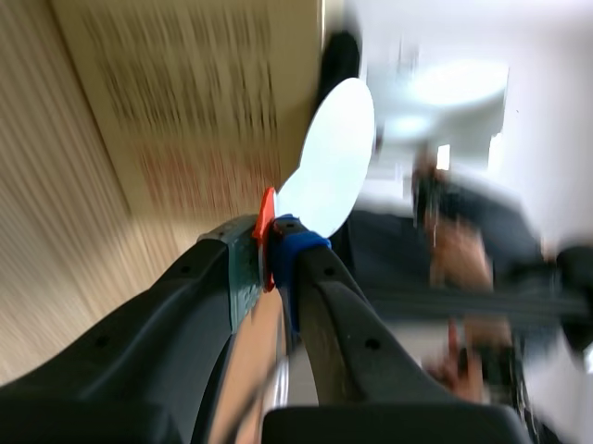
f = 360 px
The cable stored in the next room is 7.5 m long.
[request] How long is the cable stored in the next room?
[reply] The cable in the next room is 7.5 m long.
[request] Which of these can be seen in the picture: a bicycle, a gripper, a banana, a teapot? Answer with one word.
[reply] Gripper
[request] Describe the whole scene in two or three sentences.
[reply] The view looks along the two dark jaws of a gripper, which have red and blue bands near their tips, toward a smooth white rounded object. On the left is a light wood-grain surface and a tan panel with rows of blurred dark and reddish markings. The right side is a blurry room with a bright light, dark equipment and what look like people's arms or hands.
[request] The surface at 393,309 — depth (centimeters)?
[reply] 79 cm
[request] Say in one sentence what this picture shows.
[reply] A dark gripper with red and blue bands near its tips points toward a rounded white object, with a wooden surface on one side and a blurry room on the other.
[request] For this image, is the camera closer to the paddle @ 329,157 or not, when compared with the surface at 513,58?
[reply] yes
